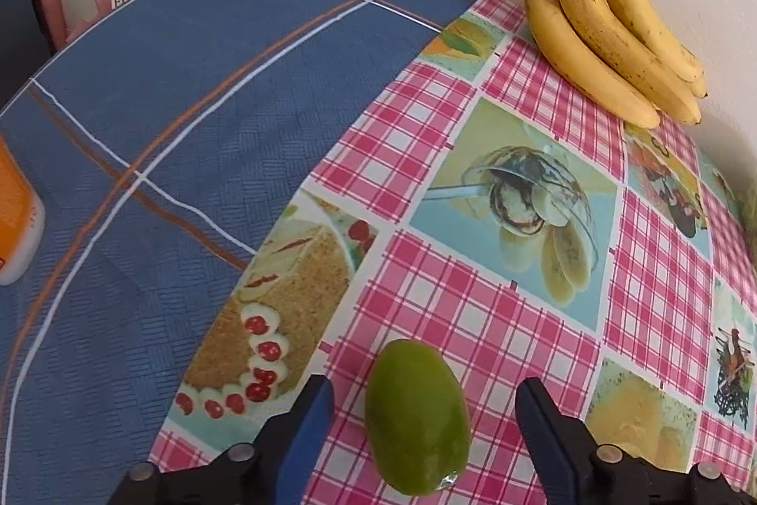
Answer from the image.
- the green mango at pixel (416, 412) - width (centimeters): 3.6
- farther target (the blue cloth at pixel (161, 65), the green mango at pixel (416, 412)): blue cloth
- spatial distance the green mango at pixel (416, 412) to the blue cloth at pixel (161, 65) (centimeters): 25.4
